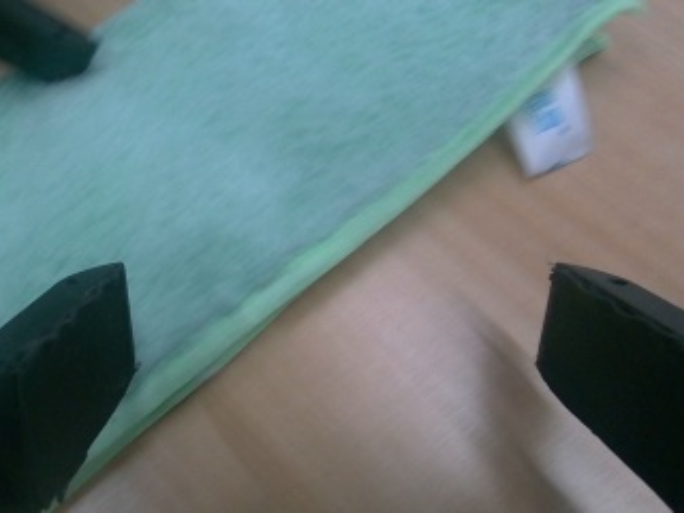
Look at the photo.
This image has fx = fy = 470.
1. Would turning the camera right swing it away from or toward the white tag at (x=550, y=122)?
toward
2. If you guide a person sharing the camera's view toward the white tag at (x=550, y=122) by clock directions, with 12 straight ahead, is it closer to 3 o'clock or 9 o'clock?
3 o'clock
